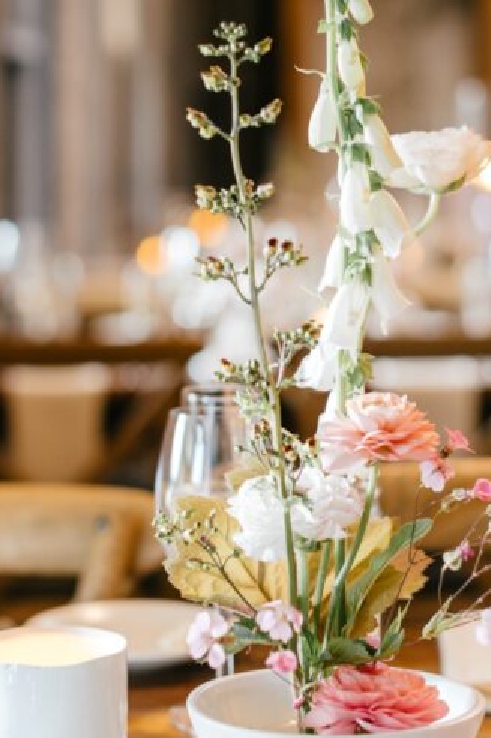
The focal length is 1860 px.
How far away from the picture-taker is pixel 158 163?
8666 mm

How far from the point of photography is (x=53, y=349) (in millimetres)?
3177

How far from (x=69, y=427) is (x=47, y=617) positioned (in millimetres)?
1781

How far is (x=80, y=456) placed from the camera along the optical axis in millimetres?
3312

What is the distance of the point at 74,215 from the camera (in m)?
6.44

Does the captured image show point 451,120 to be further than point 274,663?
Yes

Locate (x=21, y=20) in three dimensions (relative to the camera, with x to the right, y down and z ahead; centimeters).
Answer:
(-70, -108, 572)

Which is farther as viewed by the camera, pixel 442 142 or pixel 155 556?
pixel 155 556

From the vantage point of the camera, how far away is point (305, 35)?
910 cm

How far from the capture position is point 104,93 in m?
7.28

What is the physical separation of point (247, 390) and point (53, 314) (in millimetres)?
3531

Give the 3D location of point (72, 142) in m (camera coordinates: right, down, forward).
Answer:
(-0.60, -0.78, 6.38)

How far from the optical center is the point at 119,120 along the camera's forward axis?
26.0 ft

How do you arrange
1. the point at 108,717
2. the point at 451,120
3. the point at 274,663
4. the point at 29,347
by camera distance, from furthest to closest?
1. the point at 451,120
2. the point at 29,347
3. the point at 108,717
4. the point at 274,663

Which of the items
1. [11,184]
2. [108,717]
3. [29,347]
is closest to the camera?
[108,717]

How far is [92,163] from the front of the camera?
692 cm

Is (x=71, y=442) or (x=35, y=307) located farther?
(x=35, y=307)

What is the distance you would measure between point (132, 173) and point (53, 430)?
491 cm

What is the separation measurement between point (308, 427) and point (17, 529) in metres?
0.89

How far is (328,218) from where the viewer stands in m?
5.82

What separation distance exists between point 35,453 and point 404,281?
191cm

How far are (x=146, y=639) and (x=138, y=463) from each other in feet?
7.91

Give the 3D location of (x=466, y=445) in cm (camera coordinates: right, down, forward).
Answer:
(11, 4, 95)
